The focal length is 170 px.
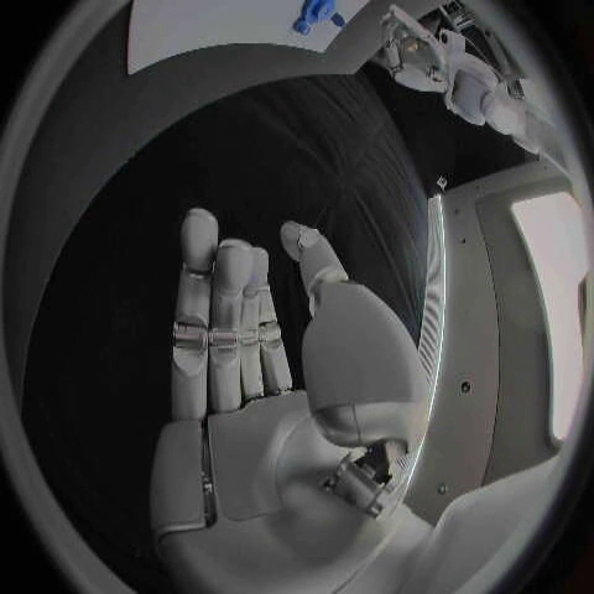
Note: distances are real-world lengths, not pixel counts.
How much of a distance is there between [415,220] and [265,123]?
5.992 feet

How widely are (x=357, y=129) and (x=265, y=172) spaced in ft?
3.521

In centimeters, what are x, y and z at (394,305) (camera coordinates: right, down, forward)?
(77.0, 4.7, 112.5)

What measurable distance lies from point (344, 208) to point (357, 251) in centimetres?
21.8

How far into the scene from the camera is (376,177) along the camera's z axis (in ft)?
3.782

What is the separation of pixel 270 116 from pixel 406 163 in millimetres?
2094

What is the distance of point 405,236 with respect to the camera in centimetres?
134.5

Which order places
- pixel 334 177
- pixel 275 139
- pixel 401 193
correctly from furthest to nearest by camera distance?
pixel 401 193, pixel 334 177, pixel 275 139

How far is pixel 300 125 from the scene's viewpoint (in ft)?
2.497

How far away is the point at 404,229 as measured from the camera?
4.420 feet

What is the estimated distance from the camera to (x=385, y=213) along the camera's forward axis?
3.829 ft

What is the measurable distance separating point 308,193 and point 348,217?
0.290 metres

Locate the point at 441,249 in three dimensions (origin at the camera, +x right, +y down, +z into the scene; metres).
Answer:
(1.966, -0.507, 1.652)

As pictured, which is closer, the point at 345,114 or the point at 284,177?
the point at 284,177

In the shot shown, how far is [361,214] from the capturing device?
98.6 cm

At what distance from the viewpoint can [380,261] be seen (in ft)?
3.481

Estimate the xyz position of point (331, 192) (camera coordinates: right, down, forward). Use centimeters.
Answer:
(21.7, -46.9, 85.0)

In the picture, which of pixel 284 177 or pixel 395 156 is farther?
pixel 395 156

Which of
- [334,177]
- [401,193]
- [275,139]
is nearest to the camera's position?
[275,139]

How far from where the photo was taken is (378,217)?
109.6 centimetres

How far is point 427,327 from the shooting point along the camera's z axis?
141.3cm

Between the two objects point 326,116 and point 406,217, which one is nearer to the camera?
point 326,116

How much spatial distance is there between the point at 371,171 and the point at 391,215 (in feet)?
1.143
